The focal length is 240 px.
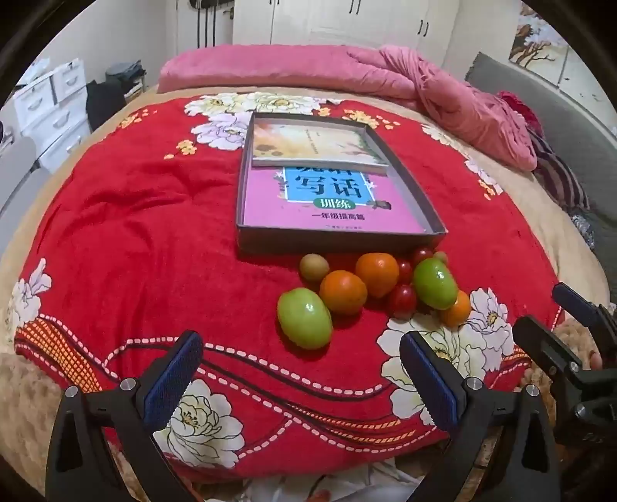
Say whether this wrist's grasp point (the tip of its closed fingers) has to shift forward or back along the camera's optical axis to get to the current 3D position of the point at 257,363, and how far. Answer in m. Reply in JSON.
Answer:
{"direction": "forward", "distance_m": 0.037}

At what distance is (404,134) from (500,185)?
292 mm

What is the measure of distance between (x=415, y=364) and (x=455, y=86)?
31.88 inches

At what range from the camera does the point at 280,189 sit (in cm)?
27.6

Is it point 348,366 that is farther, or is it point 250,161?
point 250,161

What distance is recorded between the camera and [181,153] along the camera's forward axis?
0.963 ft

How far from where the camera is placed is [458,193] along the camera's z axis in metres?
0.342

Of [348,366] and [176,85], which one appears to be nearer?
[348,366]

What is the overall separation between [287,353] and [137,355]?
0.130m

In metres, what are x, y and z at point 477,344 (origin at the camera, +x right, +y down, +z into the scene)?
(0.185, 0.085, 0.194)

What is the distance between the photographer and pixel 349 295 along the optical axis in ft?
0.616

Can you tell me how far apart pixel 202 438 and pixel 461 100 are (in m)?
0.903

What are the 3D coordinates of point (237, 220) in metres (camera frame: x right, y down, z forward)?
(-0.057, -0.038, 0.198)

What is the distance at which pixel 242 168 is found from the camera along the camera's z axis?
0.252 meters

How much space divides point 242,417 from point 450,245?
296 millimetres

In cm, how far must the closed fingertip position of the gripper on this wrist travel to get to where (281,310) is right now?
5.0

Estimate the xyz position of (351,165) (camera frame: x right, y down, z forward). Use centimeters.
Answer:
(6.9, -14.3, 32.1)

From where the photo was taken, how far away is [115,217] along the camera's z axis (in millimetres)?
230

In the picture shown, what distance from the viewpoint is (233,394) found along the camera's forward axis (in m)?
0.155

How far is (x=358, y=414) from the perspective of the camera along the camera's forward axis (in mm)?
161

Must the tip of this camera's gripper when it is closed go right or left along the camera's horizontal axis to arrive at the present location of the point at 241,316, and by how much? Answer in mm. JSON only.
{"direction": "left", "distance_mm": 50}

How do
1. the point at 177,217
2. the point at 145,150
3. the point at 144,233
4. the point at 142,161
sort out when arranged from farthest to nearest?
the point at 145,150, the point at 142,161, the point at 177,217, the point at 144,233

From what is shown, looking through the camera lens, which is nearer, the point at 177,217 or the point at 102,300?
the point at 102,300

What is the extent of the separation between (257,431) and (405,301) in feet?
0.549

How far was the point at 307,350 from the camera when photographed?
18.1 centimetres

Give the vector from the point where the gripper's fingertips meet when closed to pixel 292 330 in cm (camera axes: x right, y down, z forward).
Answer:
(-0.8, 1.4, 4.0)

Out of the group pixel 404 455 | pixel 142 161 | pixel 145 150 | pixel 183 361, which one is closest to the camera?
pixel 183 361
